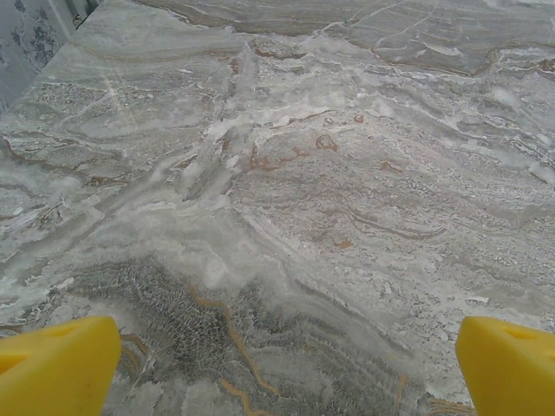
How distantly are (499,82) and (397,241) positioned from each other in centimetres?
17.5

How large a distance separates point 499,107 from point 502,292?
14.6cm

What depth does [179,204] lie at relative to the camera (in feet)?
0.635

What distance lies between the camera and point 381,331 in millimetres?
149

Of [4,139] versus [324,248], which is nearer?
[324,248]

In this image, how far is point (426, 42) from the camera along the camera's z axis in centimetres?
29.3

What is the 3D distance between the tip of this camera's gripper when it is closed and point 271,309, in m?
0.064

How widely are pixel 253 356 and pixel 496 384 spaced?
0.307 feet

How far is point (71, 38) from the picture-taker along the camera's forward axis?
0.314m

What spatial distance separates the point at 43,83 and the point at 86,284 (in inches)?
7.80

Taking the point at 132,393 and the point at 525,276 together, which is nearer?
the point at 132,393

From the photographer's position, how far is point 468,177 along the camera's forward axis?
201 millimetres

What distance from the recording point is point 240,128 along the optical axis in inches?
9.11

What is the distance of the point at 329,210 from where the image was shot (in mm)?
189

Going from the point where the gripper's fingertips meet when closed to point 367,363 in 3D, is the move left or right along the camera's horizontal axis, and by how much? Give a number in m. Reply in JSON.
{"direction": "right", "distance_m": 0.034}

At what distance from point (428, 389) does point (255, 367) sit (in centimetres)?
7.0

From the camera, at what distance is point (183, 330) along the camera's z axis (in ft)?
0.496

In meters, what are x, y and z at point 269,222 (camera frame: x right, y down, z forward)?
(-0.007, 0.007, 0.185)

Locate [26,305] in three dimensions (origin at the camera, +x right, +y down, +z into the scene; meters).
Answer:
(-0.121, 0.046, 0.160)

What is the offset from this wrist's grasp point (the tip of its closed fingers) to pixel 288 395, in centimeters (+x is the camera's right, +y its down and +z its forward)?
(0.1, 4.0, 4.2)

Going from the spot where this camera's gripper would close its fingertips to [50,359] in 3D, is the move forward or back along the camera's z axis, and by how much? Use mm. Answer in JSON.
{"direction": "back", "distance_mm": 24}

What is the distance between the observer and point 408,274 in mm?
165

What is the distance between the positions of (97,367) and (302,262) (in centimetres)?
10.3

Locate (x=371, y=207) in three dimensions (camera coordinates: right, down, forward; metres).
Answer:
(0.050, -0.001, 0.189)

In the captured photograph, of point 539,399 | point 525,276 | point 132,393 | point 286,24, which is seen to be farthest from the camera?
point 286,24

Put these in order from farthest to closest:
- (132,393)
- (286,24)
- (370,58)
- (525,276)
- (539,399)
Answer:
1. (286,24)
2. (370,58)
3. (525,276)
4. (132,393)
5. (539,399)

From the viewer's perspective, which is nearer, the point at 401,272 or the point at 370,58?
the point at 401,272
